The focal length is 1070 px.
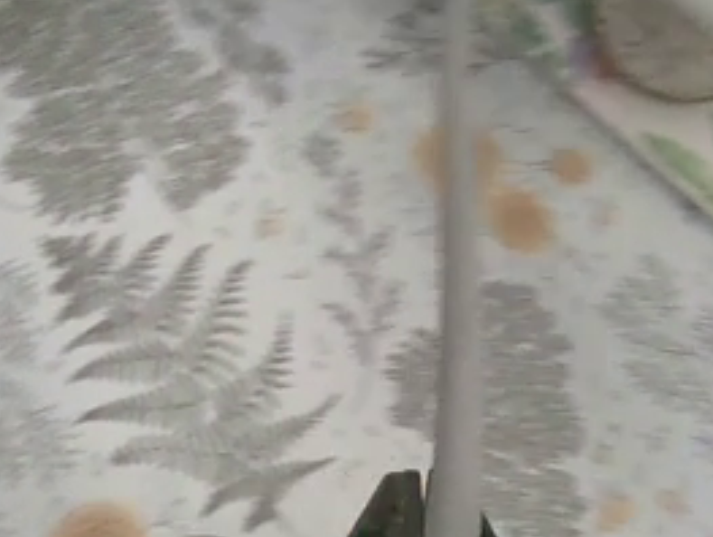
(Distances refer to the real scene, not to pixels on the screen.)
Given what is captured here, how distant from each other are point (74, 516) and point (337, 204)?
0.179 meters

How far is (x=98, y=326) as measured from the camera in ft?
1.545

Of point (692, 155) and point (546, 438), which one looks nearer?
point (546, 438)

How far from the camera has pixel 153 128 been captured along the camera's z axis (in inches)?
19.61

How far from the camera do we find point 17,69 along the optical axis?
0.499 m

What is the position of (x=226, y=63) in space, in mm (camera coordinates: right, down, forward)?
(-59, -94, 510)

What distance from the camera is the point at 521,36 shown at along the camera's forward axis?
1.722ft

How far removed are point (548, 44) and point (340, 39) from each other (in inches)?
4.00

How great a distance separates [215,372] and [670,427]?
0.211m

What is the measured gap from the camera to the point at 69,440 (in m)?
0.457

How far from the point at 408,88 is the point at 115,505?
0.234 metres

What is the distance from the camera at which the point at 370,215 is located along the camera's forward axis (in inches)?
19.59

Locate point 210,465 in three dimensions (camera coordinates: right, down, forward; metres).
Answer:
(-0.062, 0.085, 0.460)

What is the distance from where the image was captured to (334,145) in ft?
1.658

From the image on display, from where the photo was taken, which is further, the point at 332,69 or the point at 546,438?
the point at 332,69

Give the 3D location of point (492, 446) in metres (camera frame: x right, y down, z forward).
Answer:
(0.062, 0.080, 0.474)

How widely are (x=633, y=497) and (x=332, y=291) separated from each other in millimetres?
167

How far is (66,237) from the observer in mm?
480

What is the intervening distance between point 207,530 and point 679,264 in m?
0.253

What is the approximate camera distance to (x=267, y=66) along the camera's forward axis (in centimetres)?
51.2

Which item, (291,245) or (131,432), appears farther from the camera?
(291,245)
